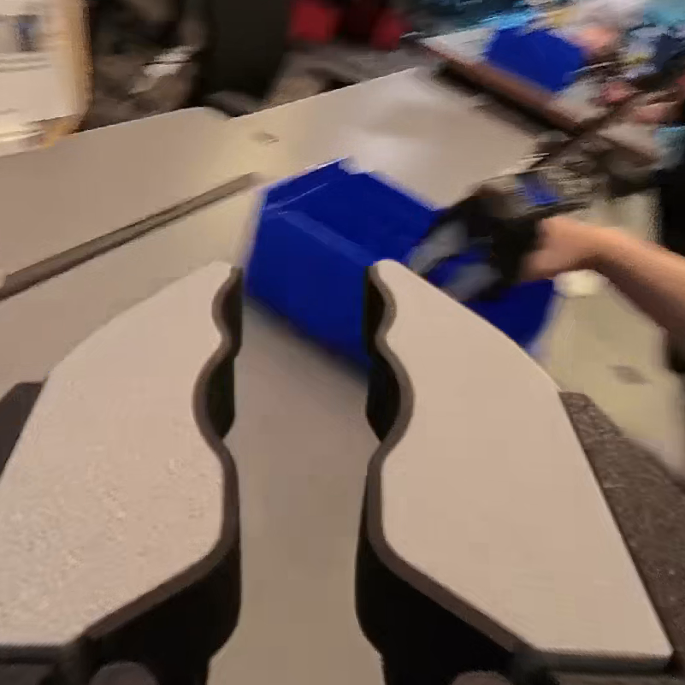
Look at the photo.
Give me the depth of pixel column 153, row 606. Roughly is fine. 3 inches or so.
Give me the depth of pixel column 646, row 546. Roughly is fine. 3 inches or so.
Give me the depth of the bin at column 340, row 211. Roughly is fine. 31 inches or so.
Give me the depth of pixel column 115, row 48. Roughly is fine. 121 inches or so.
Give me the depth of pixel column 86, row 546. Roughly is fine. 3 inches or so.
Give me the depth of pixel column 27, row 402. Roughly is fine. 3 inches or so.
